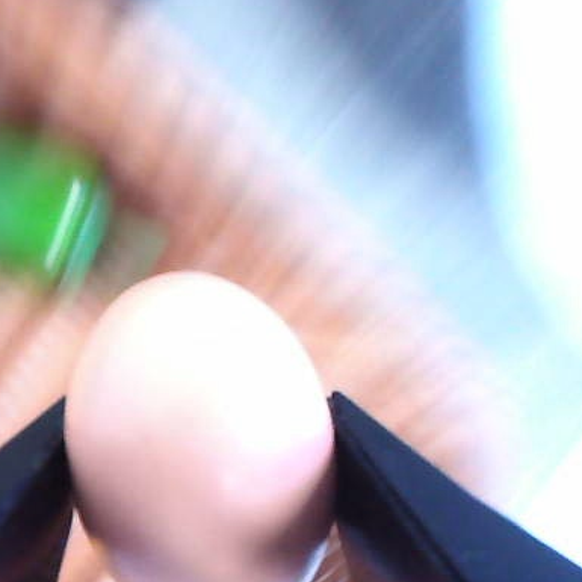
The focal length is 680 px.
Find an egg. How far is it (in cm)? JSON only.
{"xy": [201, 437], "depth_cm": 8.8}
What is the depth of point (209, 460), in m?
0.088
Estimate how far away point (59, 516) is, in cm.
10.4
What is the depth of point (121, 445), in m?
0.091
